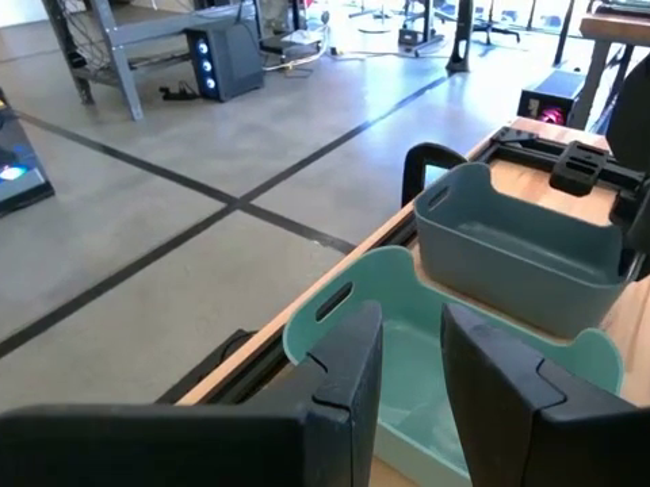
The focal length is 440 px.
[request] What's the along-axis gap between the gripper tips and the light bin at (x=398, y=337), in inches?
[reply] 9.7 inches
